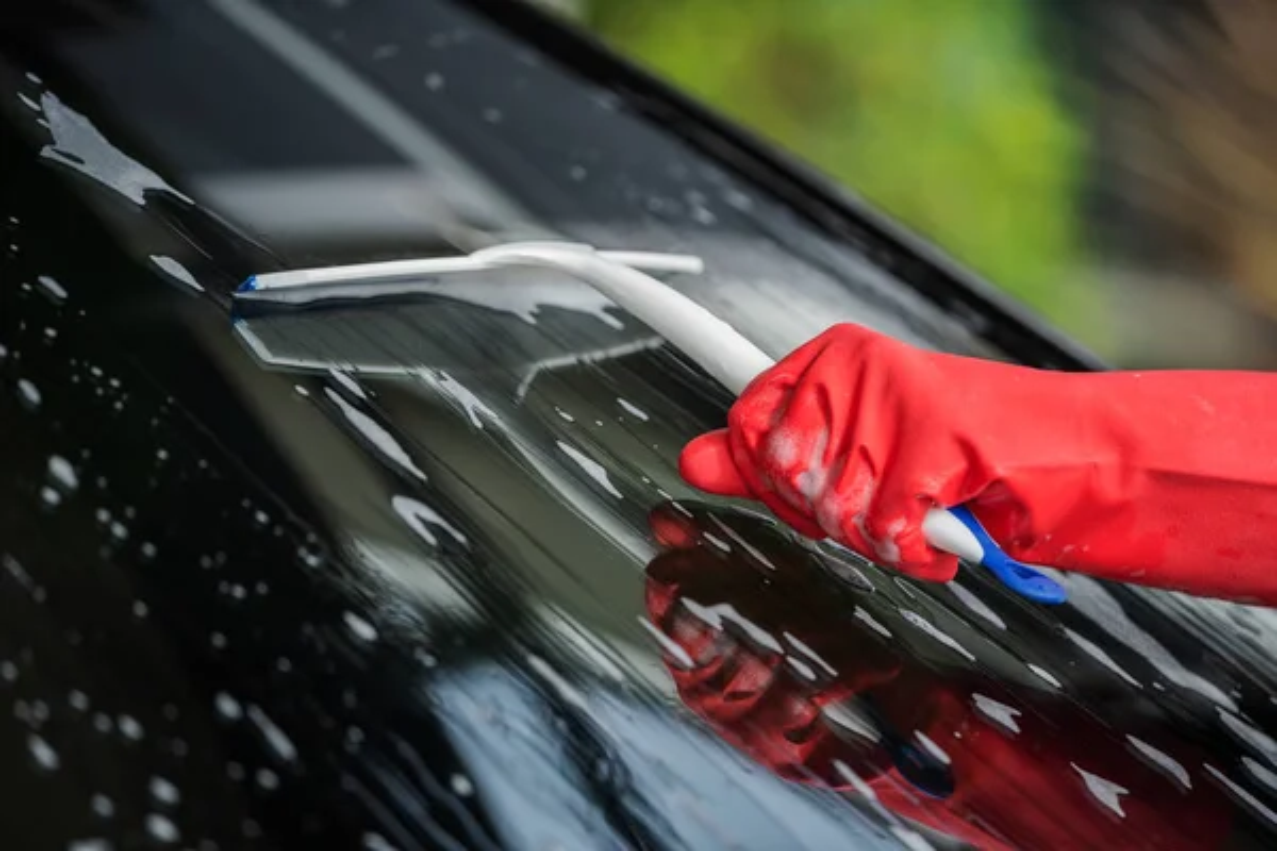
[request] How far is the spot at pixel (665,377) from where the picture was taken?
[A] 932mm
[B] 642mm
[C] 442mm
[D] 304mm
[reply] A
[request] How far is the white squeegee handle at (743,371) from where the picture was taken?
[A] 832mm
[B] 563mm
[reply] A
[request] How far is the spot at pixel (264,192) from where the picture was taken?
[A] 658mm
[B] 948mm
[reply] B
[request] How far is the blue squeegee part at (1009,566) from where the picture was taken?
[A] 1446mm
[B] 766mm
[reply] B
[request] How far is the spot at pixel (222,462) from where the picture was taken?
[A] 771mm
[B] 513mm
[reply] A
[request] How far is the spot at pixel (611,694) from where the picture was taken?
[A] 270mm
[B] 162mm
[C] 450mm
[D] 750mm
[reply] D
